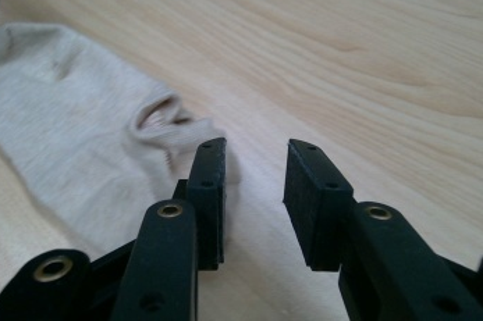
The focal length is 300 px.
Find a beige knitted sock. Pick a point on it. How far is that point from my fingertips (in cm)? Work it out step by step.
Where the fingertips would meet: at (255, 177), depth ≈ 11.2 cm
Beige knitted sock: at (89, 125), depth ≈ 16.1 cm
Forward = object depth − fingertip depth = 16.1 − 11.2 = 4.9 cm
Right of the fingertips ≈ -8.4 cm
Down from the fingertips ≈ -2.4 cm
Total distance = √(forward² + right² + down²) = √(4.9² + (-8.4)² + (-2.4)²) = 10.0 cm
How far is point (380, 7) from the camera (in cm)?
24.1
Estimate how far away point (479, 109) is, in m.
0.183
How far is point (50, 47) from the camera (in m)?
0.181
